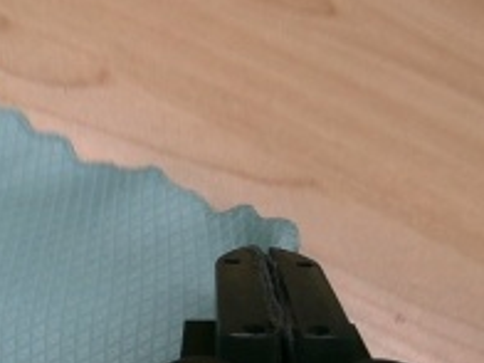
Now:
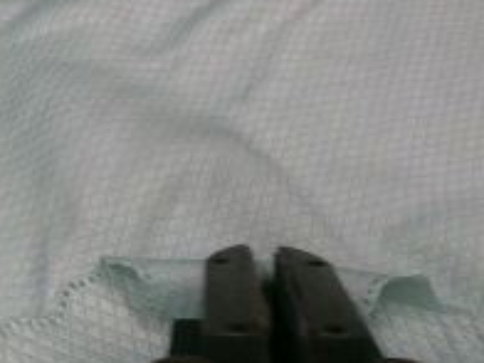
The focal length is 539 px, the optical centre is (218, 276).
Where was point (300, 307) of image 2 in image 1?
on the gripper
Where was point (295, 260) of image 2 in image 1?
on the gripper
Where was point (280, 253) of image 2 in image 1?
on the gripper
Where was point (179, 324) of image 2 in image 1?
on the gripper
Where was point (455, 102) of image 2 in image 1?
out of view
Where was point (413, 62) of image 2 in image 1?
out of view
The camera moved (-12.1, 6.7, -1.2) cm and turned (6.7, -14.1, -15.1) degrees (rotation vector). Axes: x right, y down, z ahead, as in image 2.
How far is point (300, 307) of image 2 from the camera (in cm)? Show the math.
Match in image 1: it moves with the camera, so can't triangulate
Depth ≈ 8.1 cm
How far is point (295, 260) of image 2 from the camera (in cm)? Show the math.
Match in image 1: it moves with the camera, so can't triangulate
Depth ≈ 9.6 cm
